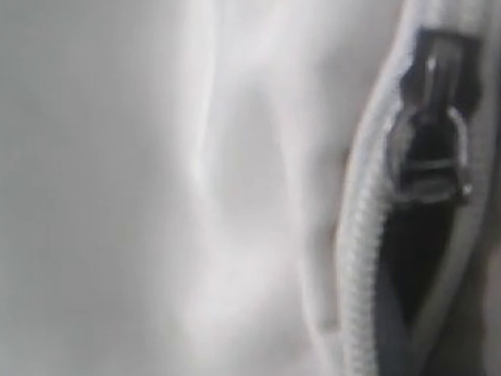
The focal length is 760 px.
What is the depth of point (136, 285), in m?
0.156
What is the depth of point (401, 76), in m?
0.108
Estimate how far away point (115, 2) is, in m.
0.156
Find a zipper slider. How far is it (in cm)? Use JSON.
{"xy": [439, 82], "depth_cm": 10.5}
